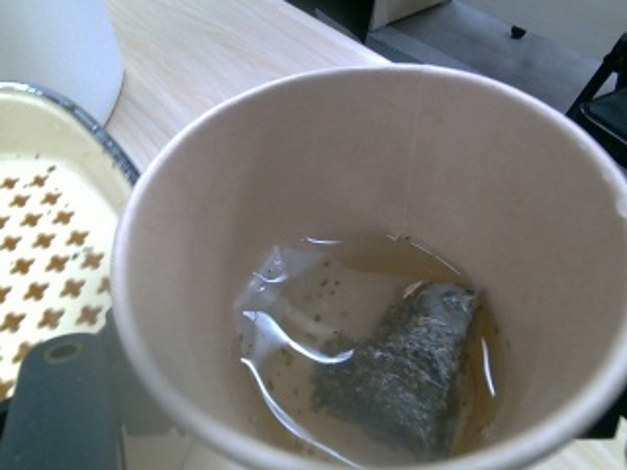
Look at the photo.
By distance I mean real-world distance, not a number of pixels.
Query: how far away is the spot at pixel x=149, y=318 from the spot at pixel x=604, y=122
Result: About 88.3 cm.
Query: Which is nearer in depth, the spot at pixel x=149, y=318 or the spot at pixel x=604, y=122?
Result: Should be the spot at pixel x=149, y=318.
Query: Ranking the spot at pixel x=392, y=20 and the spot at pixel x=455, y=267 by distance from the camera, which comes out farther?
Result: The spot at pixel x=392, y=20.
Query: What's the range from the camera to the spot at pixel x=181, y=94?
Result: 38.2 cm.
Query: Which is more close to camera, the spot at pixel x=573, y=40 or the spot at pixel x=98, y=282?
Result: Closer: the spot at pixel x=98, y=282
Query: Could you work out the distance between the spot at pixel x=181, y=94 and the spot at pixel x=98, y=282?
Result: roughly 28.7 cm
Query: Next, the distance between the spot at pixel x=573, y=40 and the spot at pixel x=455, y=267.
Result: Around 147.0 cm.
